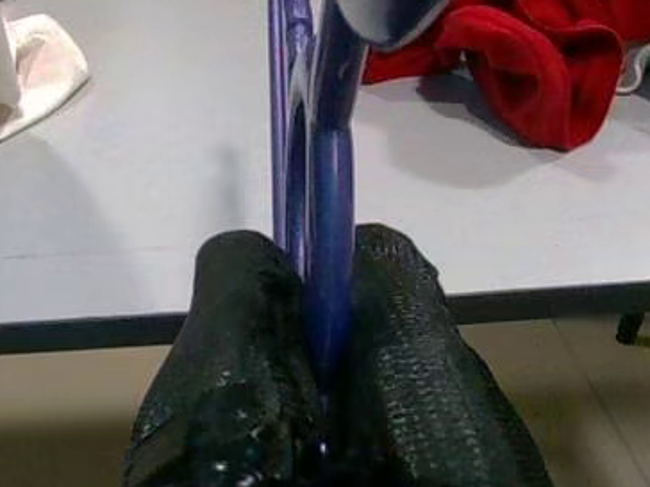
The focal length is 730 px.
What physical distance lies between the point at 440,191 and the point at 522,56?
7.5 centimetres

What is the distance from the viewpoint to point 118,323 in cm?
26.5

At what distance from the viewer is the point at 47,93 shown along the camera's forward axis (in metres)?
0.417

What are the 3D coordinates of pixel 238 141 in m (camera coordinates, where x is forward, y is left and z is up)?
(0.378, 0.046, 0.053)

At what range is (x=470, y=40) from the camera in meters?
0.365

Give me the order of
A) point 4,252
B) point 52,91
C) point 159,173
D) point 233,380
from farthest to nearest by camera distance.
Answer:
point 52,91, point 159,173, point 4,252, point 233,380

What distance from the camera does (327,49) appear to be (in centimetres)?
6.7

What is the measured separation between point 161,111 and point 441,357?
0.369 m

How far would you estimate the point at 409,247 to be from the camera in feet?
0.272

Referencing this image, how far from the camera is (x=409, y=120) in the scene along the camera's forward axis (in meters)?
0.398

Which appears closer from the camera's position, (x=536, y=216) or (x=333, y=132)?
(x=333, y=132)

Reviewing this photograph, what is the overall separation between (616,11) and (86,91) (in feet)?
1.014

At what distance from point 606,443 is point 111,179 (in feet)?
3.199

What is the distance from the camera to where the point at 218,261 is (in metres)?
0.077

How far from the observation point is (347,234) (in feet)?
0.245

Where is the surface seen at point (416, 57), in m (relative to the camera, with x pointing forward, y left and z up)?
(0.437, -0.054, 0.111)

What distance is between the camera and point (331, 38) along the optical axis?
0.215 ft

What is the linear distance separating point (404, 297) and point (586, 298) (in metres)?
0.235

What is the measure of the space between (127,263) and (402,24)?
0.825 feet

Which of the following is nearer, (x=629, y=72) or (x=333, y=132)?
(x=333, y=132)

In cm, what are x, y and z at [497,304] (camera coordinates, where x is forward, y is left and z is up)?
(28.5, -6.4, -2.2)

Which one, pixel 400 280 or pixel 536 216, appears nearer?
pixel 400 280

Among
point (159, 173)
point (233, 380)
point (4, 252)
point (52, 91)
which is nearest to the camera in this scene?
point (233, 380)
